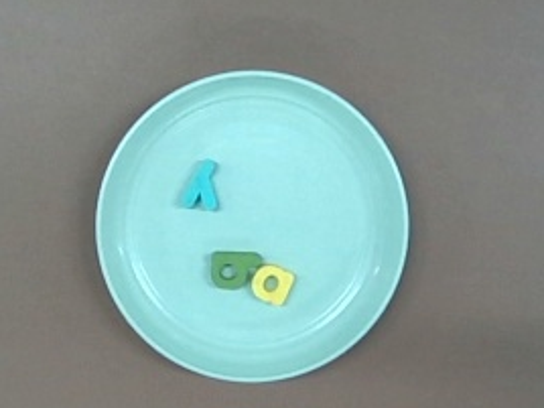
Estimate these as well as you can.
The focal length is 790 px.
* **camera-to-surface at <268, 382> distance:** 53 centimetres
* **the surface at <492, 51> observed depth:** 52 centimetres
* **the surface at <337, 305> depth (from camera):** 52 centimetres
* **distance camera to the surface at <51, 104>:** 51 centimetres
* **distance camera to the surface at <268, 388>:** 53 centimetres
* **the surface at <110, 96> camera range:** 51 centimetres
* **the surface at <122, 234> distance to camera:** 51 centimetres
